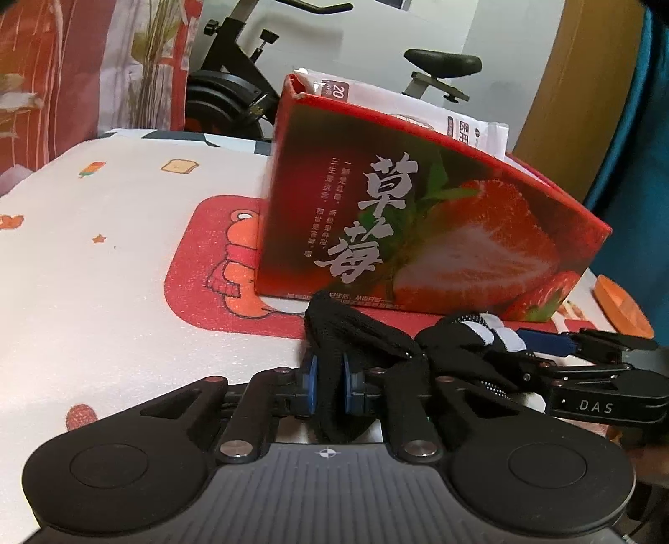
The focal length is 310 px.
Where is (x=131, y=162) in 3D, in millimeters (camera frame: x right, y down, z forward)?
(-239, -143, 303)

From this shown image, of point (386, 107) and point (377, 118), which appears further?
point (386, 107)

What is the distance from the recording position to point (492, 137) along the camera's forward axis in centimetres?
34.0

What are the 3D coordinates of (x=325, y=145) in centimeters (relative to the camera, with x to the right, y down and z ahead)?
(-0.2, -6.6, 14.2)

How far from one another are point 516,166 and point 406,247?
0.27m

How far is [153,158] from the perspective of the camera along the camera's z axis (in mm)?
325

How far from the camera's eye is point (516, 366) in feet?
0.53

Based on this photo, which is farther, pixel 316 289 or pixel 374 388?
pixel 316 289

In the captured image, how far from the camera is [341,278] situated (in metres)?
0.20

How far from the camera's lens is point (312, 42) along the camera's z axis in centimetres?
88.5

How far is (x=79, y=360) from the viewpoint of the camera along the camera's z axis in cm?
12.3

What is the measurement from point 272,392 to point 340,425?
4.9 centimetres

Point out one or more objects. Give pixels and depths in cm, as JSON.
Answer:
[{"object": "black glove", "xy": [360, 335], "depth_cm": 14.7}, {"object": "strawberry box", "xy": [418, 234], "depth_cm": 18.2}, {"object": "tablecloth", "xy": [126, 268], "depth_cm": 18.2}, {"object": "exercise bike", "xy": [259, 75], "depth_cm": 73.6}]

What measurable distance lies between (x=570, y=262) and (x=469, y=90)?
38.93 inches

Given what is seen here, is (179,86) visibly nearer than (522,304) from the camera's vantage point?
No

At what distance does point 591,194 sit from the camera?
2.223ft

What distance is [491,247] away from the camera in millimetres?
195

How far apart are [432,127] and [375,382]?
1.050ft
